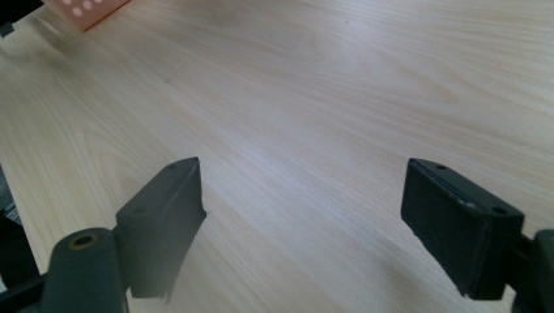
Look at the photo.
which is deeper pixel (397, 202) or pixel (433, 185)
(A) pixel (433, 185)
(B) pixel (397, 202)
B
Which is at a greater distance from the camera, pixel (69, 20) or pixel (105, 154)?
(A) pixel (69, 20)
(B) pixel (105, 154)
A
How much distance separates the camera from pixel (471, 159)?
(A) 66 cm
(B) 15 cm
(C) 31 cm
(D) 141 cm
B
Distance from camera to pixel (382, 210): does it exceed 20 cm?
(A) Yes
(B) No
B
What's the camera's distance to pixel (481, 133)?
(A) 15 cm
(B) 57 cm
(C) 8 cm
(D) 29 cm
A
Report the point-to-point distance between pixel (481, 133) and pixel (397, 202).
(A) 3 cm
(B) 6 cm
B
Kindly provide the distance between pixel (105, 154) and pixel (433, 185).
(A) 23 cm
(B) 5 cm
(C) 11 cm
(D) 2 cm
A
